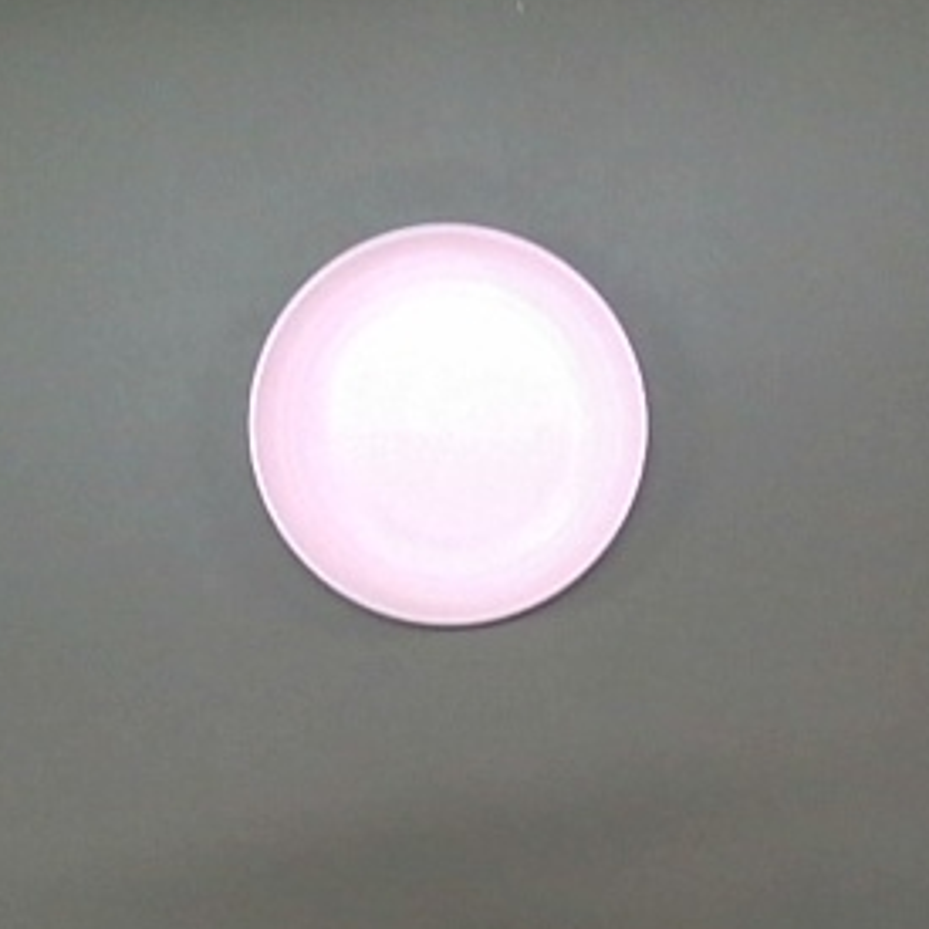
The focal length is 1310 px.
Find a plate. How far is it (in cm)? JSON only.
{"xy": [447, 403], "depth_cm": 66.6}
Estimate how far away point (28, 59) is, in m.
0.658
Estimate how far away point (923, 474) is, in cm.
68.7
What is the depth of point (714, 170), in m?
0.675
